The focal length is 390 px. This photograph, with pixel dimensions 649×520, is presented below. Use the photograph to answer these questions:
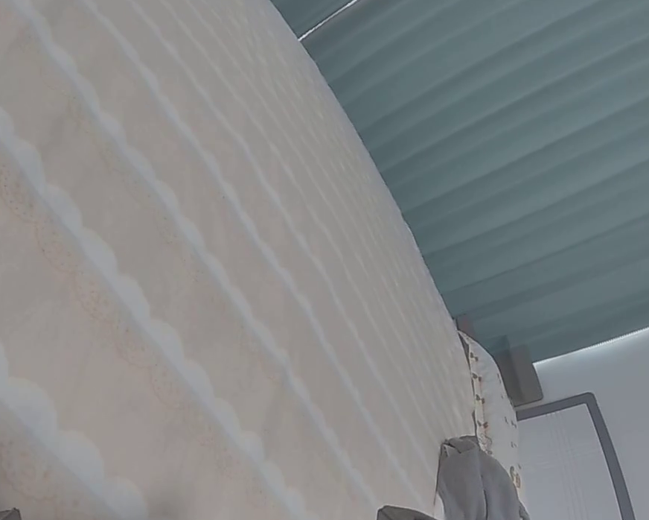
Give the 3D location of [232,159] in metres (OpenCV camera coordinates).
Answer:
(-0.078, -0.091, 0.340)

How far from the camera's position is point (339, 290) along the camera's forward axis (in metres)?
0.446

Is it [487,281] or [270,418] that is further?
[487,281]

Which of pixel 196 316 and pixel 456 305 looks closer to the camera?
pixel 196 316

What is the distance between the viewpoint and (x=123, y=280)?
17.3 cm

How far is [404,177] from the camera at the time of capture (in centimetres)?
159.4

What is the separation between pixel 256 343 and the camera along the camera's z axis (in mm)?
257

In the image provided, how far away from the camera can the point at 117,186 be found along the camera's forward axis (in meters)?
0.196

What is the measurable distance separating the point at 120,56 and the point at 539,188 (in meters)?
1.613

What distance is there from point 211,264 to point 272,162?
8.29 inches

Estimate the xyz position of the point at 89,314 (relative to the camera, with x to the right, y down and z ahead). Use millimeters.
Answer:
(-102, 22, 147)

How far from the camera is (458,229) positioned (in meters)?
1.647

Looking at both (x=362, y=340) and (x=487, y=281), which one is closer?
(x=362, y=340)

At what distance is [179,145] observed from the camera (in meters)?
0.273

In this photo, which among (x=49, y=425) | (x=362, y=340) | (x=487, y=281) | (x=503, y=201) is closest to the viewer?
(x=49, y=425)

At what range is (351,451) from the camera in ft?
1.077

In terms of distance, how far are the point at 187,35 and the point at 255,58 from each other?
20.8 cm

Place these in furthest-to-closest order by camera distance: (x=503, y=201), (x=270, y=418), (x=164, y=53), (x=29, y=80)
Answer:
1. (x=503, y=201)
2. (x=164, y=53)
3. (x=270, y=418)
4. (x=29, y=80)

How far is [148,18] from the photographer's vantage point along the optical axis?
32.4cm

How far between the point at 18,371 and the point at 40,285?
39 mm

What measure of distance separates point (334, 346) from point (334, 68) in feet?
4.418

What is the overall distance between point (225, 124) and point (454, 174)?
53.25 inches

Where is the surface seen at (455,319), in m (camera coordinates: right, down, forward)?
(0.615, 0.261, 1.839)
